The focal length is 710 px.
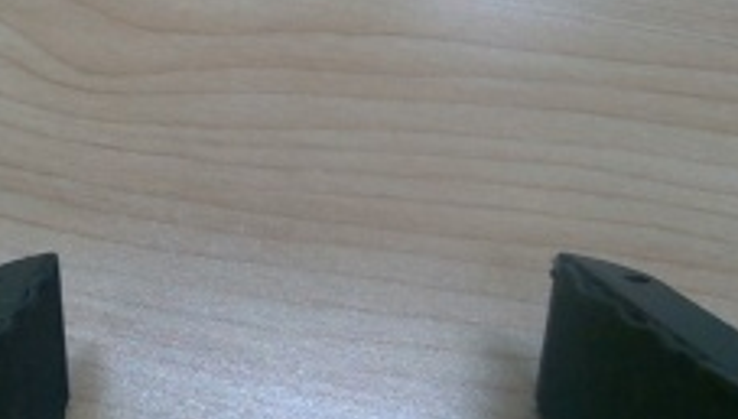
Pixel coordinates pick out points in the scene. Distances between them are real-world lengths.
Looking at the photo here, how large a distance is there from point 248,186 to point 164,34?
42 mm

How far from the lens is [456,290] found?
12.2cm

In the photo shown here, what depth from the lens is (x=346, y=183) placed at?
0.130m

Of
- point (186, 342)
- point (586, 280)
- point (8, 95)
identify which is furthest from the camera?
point (8, 95)

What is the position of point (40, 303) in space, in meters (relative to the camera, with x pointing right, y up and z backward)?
(-0.039, -0.011, -0.078)

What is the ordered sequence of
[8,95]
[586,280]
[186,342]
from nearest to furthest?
[586,280] → [186,342] → [8,95]

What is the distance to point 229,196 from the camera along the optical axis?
0.124 meters

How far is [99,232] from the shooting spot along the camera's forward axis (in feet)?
0.382

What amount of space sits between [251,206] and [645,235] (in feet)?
0.226

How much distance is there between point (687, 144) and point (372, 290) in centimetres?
6.9

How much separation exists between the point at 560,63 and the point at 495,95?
0.017m

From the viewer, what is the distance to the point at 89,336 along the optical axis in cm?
10.6

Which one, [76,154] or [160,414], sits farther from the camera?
[76,154]

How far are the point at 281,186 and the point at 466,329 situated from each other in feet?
0.132

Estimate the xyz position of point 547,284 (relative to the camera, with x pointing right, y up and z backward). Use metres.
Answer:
(0.029, -0.013, -0.125)

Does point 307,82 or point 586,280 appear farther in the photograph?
point 307,82

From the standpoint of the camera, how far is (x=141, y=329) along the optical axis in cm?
10.9

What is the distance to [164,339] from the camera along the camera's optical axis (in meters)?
0.108

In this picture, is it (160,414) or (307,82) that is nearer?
(160,414)

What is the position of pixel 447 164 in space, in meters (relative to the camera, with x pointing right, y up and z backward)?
(0.014, 0.008, -0.135)

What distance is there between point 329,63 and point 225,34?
2.2 cm

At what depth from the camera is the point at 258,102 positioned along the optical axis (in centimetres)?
13.7

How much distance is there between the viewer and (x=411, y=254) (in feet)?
0.406
